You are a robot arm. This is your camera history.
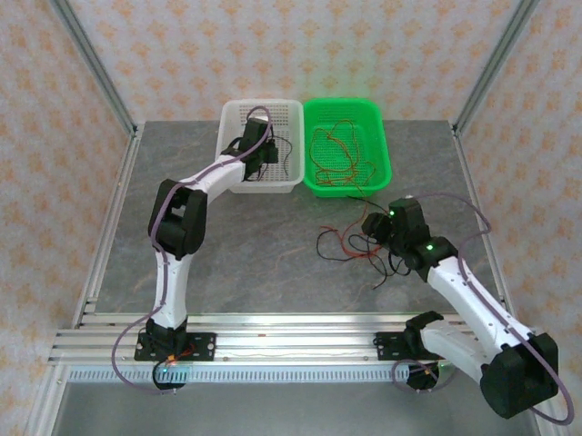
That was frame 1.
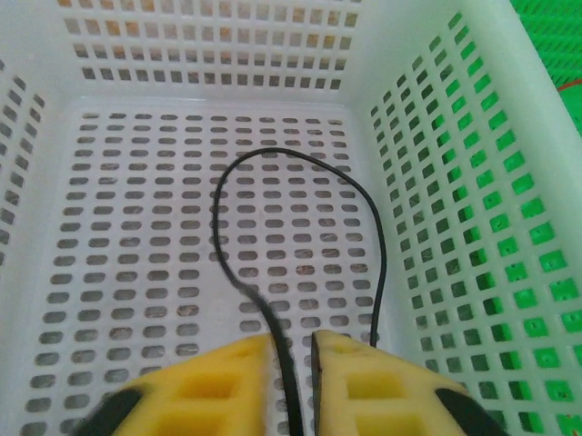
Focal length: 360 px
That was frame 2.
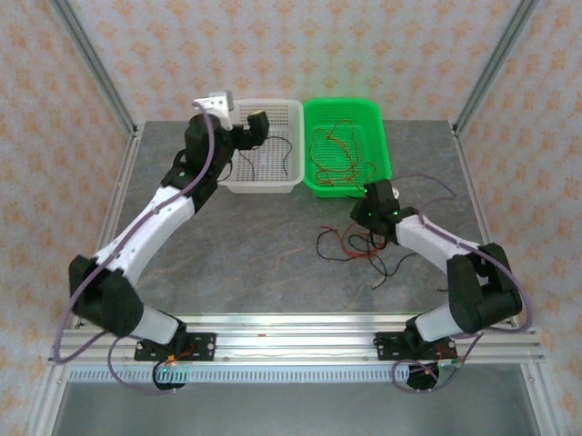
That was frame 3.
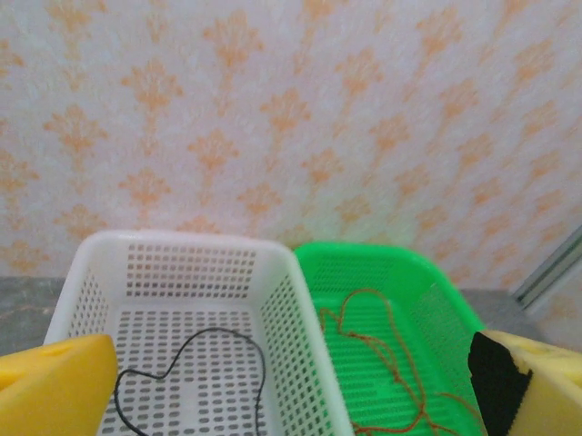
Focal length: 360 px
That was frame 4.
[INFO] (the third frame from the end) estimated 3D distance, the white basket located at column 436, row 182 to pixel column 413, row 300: 6 centimetres.
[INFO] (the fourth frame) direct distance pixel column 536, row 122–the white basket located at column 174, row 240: 52 centimetres.
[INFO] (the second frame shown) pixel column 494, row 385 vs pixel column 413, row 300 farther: Pixel column 413, row 300.
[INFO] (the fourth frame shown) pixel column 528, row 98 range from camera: 46 centimetres.
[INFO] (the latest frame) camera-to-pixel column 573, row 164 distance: 56 centimetres.
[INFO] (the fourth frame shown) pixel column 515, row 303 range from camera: 73 centimetres.
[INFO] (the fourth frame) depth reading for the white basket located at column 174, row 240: 45 centimetres.
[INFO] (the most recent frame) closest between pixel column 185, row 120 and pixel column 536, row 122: Pixel column 185, row 120.
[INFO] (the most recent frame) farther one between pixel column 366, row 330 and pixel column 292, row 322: Pixel column 366, row 330.
